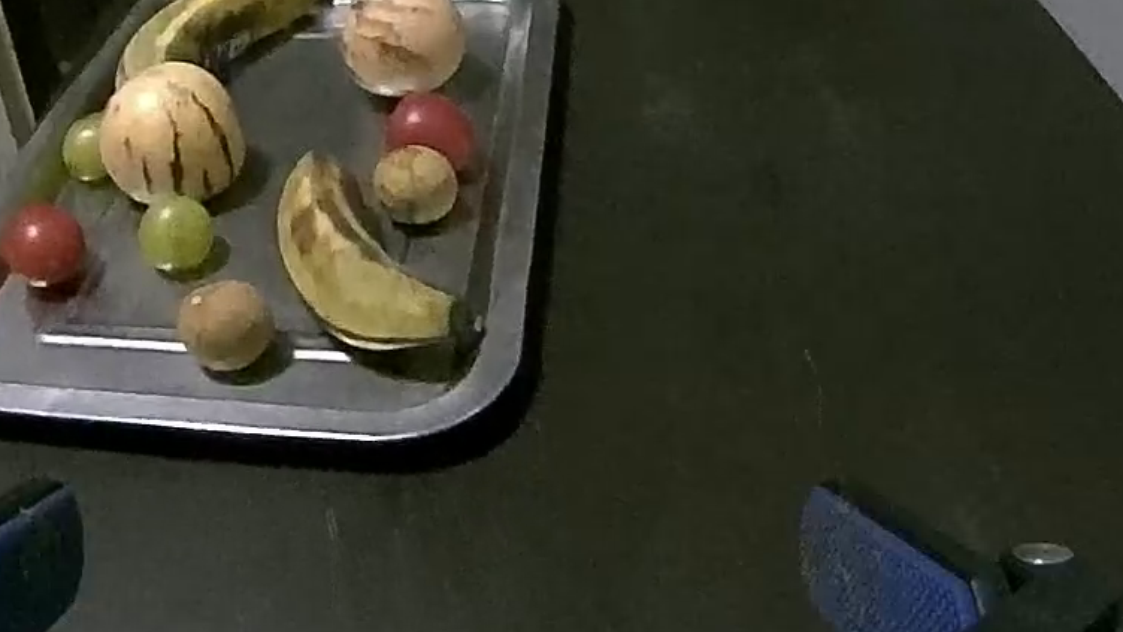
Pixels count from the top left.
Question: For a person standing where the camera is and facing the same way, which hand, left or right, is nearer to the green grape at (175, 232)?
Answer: Left

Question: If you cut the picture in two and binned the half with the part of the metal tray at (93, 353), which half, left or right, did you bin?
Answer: Left

